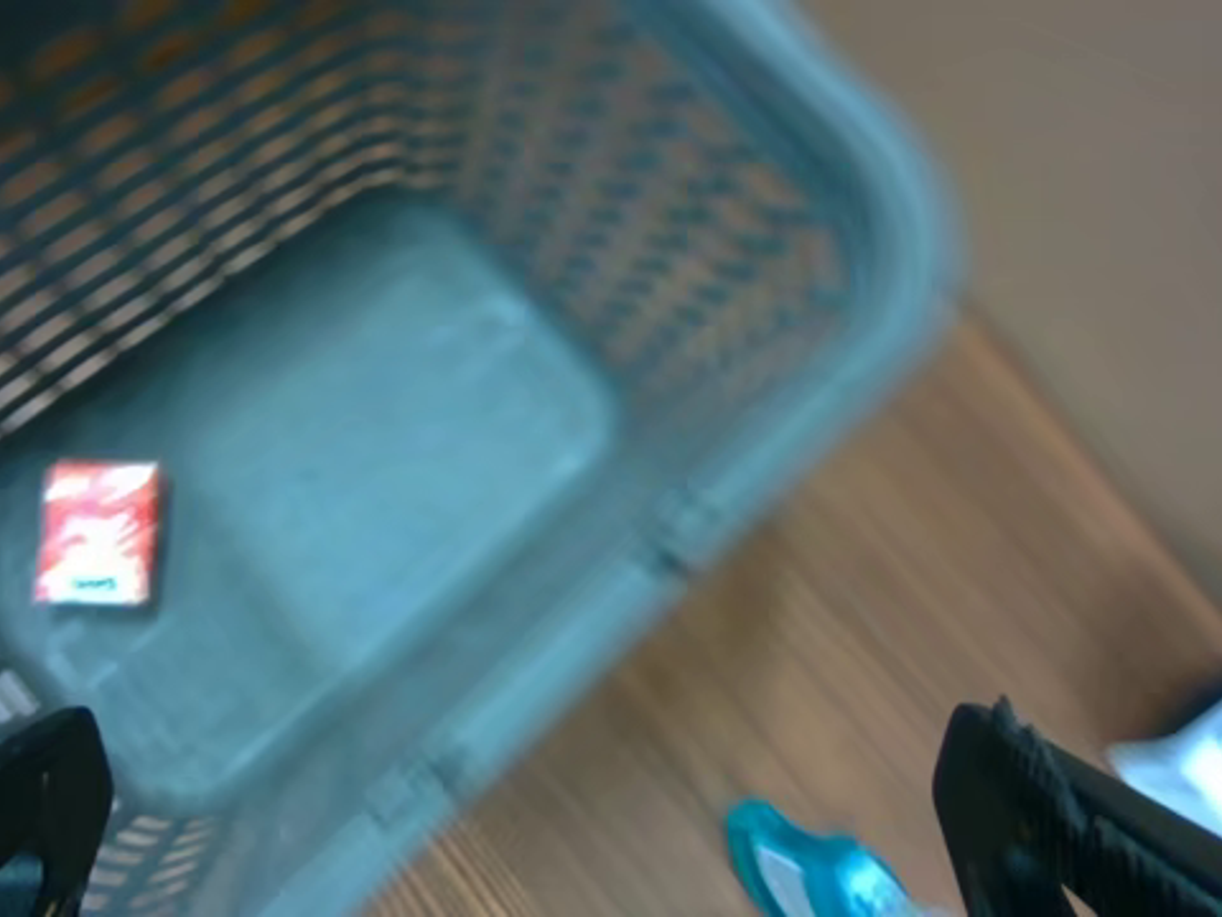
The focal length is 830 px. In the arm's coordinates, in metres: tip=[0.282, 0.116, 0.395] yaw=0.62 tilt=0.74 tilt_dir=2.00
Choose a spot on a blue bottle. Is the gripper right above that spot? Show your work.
Blue bottle: pixel (810, 877)
Spot straight below the gripper: (437, 712)
Error right in the picture ≈ 0.194 m
Error up in the picture ≈ -0.082 m
Picture right, in the arm's axes = (cos(yaw), sin(yaw)) = (cos(0.62), sin(0.62)) = (0.814, 0.581)
Picture up, in the arm's axes = (-sin(yaw), cos(yaw)) = (-0.581, 0.814)
Move = error right · picture right + error up · picture up = 0.194 · (0.814, 0.581) + (-0.082) · (-0.581, 0.814) = (0.206, 0.046) m
New position = tip + move = (0.282, 0.116) + (0.206, 0.046) = (0.488, 0.162) m
Distance to move = √(0.206² + 0.046²) = 0.211 m
Lined up (within 0.02 m)? 0.211 ≥ 0.02, so no
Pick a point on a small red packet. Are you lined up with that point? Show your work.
Small red packet: pixel (98, 551)
Spot straight below the gripper: (437, 712)
Error right in the picture ≈ -0.164 m
Error up in the picture ≈ 0.072 m
Picture right, in the arm's axes = (cos(yaw), sin(yaw)) = (cos(0.62), sin(0.62)) = (0.814, 0.581)
Picture up, in the arm's axes = (-sin(yaw), cos(yaw)) = (-0.581, 0.814)
Move = error right · picture right + error up · picture up = -0.164 · (0.814, 0.581) + 0.072 · (-0.581, 0.814) = (-0.175, -0.037) m
New position = tip + move = (0.282, 0.116) + (-0.175, -0.037) = (0.107, 0.079) m
Distance to move = √((-0.175)² + (-0.037)²) = 0.179 m
Lined up (within 0.02 m)? 0.179 ≥ 0.02, so no
